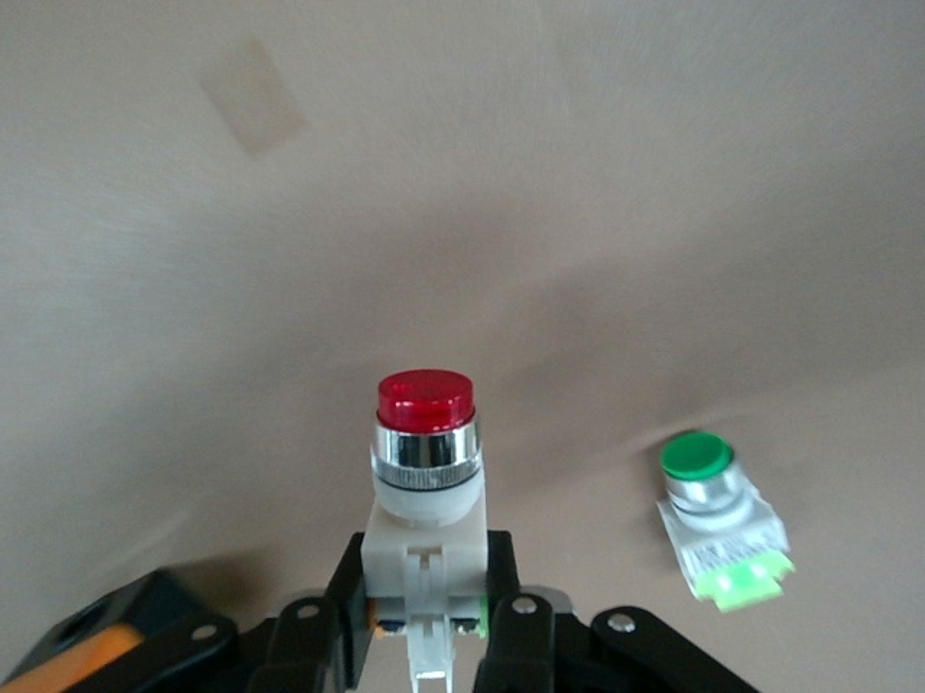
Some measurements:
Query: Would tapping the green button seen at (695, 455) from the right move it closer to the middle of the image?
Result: yes
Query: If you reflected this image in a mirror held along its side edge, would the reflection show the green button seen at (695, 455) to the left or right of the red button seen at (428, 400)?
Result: left
